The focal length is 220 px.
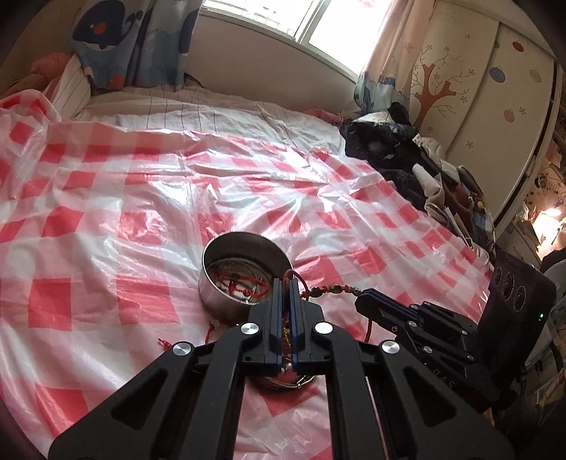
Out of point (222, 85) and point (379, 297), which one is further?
point (222, 85)

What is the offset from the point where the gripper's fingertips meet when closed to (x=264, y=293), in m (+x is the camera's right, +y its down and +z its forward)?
(-0.019, 0.036, 0.109)

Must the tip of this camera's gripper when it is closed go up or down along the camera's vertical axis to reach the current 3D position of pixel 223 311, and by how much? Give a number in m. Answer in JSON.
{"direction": "down", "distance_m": 0.045}

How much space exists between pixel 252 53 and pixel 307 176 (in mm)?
790

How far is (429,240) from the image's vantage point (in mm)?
505

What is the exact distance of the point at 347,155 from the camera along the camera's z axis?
0.847 metres

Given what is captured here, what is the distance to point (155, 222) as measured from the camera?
25.1 cm

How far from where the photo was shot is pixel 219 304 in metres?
0.195

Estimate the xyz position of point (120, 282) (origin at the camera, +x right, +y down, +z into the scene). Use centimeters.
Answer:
(-15.1, 4.9, 16.0)

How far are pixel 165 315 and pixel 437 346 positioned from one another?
22.3cm

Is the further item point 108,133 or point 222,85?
point 222,85

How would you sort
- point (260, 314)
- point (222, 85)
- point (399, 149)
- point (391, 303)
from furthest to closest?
point (222, 85) → point (399, 149) → point (391, 303) → point (260, 314)

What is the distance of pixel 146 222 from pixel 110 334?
155mm

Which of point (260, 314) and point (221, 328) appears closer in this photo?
point (260, 314)

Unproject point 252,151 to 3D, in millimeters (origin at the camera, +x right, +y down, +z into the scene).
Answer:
(-76, -208, 546)

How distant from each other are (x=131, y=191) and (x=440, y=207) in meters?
0.883

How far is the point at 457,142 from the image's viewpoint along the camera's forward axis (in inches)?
40.96

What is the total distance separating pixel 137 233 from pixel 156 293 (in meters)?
0.088

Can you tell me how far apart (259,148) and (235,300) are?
48.7cm

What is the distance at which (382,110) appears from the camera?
1.035m

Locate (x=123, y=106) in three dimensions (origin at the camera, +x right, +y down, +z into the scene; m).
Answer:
(-0.482, -0.381, 0.457)

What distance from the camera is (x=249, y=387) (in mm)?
159

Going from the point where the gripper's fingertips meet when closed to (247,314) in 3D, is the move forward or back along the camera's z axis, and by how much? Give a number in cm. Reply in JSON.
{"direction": "forward", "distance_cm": 6.6}

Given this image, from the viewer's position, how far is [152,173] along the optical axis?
31.5 cm

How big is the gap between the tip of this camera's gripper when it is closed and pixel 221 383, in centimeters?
8.2

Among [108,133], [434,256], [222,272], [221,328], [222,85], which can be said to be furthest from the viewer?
[222,85]

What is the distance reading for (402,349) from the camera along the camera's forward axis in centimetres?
6.4
